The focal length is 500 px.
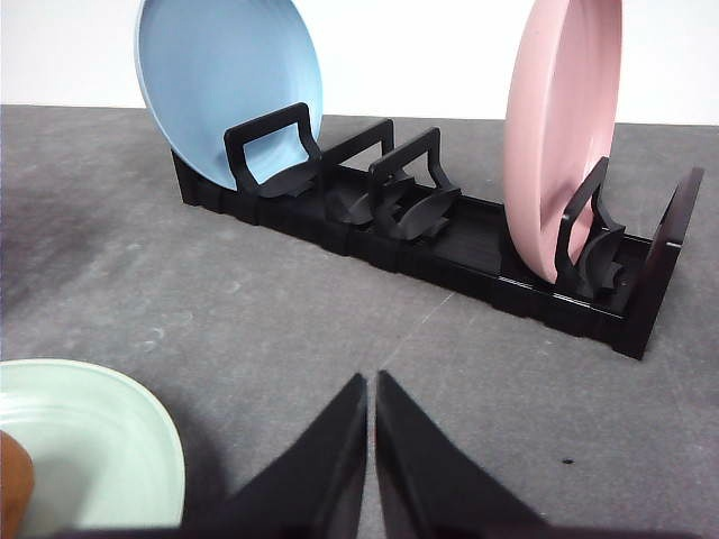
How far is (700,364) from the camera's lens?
11.66 inches

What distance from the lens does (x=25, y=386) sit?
26.2 cm

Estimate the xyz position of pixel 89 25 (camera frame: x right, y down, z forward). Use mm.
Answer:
(-390, -339, 709)

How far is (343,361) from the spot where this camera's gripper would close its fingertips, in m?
0.181

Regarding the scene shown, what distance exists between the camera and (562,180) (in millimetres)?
390

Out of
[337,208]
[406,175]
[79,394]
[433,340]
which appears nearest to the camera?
[79,394]

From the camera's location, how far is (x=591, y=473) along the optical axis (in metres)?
0.237

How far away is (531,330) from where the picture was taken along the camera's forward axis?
0.324 metres

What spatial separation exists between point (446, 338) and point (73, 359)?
8.92 inches

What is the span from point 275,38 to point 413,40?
0.754ft

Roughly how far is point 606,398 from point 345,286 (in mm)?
180

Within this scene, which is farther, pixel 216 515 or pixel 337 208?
pixel 337 208

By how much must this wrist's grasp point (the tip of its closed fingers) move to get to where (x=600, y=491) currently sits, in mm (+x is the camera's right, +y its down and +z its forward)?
(104, 71, 106)

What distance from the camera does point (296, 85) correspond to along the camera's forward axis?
0.516 meters

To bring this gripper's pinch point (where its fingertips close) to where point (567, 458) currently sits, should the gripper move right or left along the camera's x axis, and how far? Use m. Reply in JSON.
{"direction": "right", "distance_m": 0.094}

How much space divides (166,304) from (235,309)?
1.90 inches

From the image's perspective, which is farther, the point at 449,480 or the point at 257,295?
the point at 257,295

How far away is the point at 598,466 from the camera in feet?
0.787

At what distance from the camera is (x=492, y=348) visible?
310 mm

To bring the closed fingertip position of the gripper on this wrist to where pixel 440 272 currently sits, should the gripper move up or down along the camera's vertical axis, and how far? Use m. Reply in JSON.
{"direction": "up", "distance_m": 0.027}

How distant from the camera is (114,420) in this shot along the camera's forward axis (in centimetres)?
25.2

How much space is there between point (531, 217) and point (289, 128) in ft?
1.009

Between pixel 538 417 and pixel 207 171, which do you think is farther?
pixel 207 171

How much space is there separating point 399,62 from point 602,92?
33.6cm

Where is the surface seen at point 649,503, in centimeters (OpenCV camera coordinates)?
(12.4, 10.4, 22.4)

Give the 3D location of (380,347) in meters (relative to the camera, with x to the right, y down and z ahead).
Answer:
(0.007, 0.049, 0.312)

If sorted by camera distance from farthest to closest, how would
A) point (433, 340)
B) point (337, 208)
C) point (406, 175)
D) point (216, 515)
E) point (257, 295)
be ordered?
point (406, 175) → point (337, 208) → point (257, 295) → point (433, 340) → point (216, 515)
